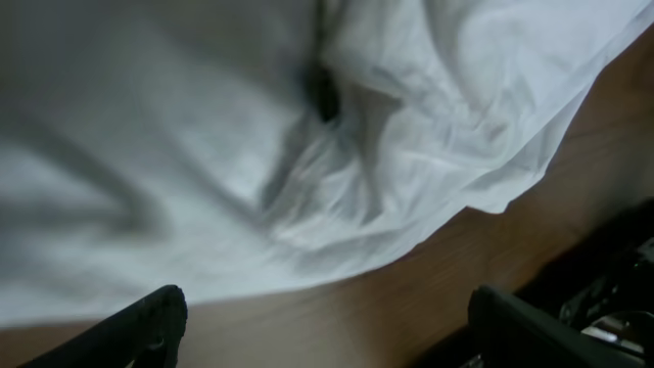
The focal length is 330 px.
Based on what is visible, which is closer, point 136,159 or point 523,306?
point 523,306

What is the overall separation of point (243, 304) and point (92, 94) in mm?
109

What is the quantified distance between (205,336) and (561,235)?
31.6 centimetres

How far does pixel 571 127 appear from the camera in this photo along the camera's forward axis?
243mm

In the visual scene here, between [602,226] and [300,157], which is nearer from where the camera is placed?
[300,157]

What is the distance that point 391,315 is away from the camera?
0.732 feet

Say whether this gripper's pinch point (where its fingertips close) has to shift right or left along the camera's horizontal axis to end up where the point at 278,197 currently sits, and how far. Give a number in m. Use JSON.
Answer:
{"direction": "left", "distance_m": 0.022}

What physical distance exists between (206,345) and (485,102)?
16.3 centimetres

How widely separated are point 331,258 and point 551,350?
113 mm

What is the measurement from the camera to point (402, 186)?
0.427ft

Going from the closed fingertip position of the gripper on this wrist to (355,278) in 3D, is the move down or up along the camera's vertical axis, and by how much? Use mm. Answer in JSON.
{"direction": "down", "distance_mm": 20}

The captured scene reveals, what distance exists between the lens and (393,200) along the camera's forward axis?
0.13 meters

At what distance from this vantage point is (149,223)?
12.4 cm

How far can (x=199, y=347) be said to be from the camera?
157 millimetres

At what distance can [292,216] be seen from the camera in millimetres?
146

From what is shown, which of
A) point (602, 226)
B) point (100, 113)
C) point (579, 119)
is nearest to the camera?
point (100, 113)

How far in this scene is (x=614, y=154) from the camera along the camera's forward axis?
0.30 meters

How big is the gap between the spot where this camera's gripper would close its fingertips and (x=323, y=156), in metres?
0.07

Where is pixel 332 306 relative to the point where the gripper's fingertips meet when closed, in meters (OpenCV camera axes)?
(0.003, 0.036, 0.096)

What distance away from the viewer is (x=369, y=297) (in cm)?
20.4

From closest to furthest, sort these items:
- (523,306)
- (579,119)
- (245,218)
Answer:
1. (523,306)
2. (245,218)
3. (579,119)

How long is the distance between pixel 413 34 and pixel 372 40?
13 mm

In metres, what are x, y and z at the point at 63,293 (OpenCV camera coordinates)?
(-0.097, 0.040, 0.119)

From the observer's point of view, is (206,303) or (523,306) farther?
(206,303)

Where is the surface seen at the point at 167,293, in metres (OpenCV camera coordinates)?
(-0.042, 0.028, 0.086)

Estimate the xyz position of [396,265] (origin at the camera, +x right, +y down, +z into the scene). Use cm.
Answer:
(4.2, 5.0, 20.6)
